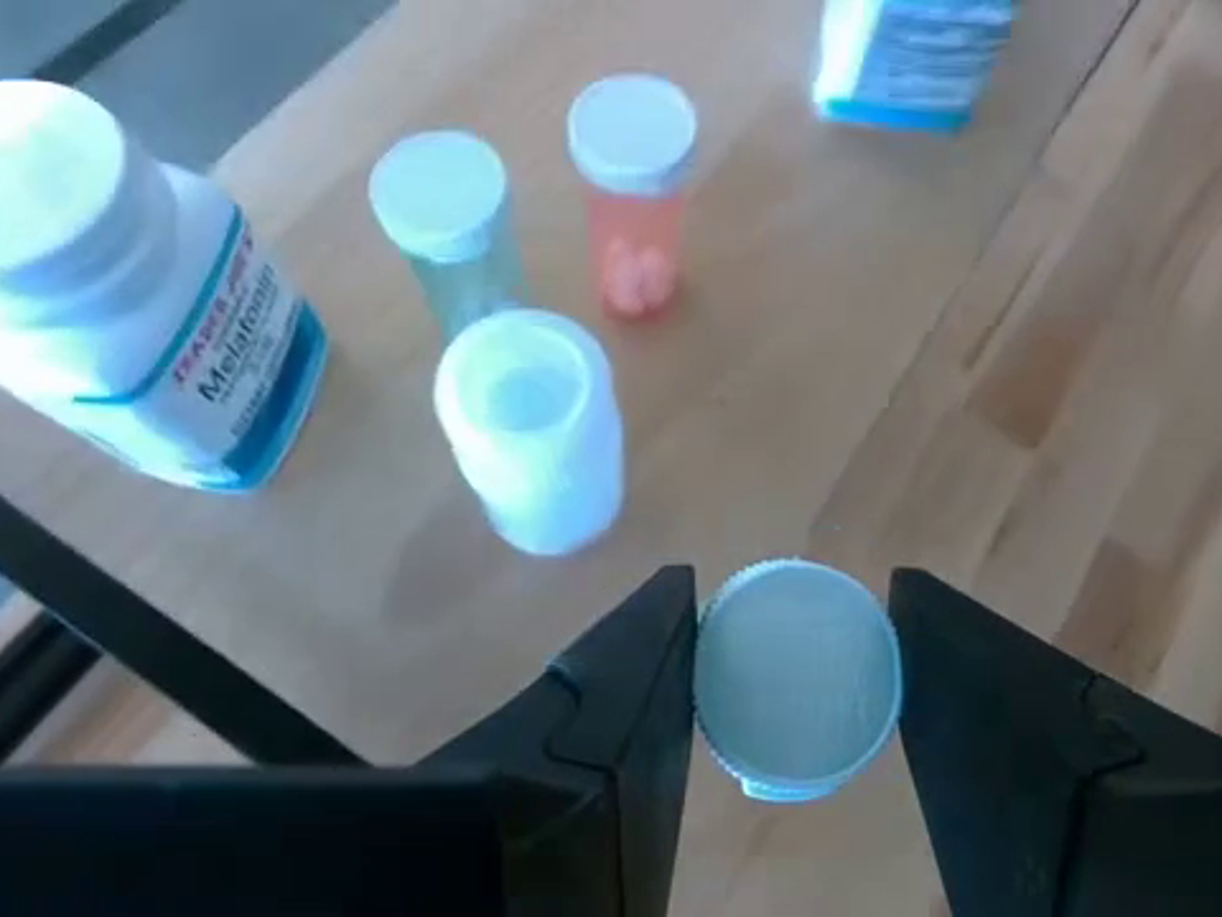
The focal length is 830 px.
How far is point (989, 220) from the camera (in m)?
0.243
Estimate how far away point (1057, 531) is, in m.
0.369
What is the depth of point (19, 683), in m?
0.300
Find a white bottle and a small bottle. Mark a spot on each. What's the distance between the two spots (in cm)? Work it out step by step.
White bottle: pixel (128, 317), depth ≈ 14.2 cm
Small bottle: pixel (632, 118), depth ≈ 17.1 cm
Offset in the image plane ≈ 9.6 cm
Depth offset = 17.1 - 14.2 = 2.9 cm
Distance = √(offset in the image plane² + depth offset²) = √(9.6² + 2.9²) = 10.0 cm
